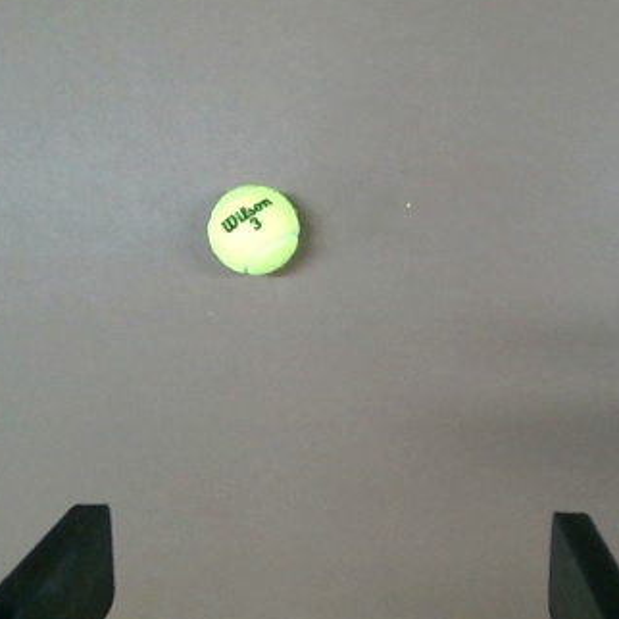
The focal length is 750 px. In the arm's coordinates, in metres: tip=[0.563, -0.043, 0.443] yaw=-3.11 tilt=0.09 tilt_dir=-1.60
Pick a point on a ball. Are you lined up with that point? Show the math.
Ball: at (254, 223)
Going straight down, the gripper lands at: (364, 349)
Gap right in the image ≈ -0.078 m
Gap up in the image ≈ 0.100 m
Image right, in the arm's axes = (cos(yaw), sin(yaw)) = (cos(-3.11), sin(-3.11)) = (-1.000, -0.032)
Image up, in the arm's axes = (-sin(yaw), cos(yaw)) = (0.032, -1.000)
Move = gap right × image right + gap up × image up = -0.078 × (-1.000, -0.032) + 0.100 × (0.032, -1.000) = (0.081, -0.098) m
Target = tip + move = (0.563, -0.043) + (0.081, -0.098) = (0.644, -0.141) m
Distance to move = √(0.081² + (-0.098)²) = 0.127 m
Lined up (within 0.02 m)? 0.127 ≥ 0.02, so no
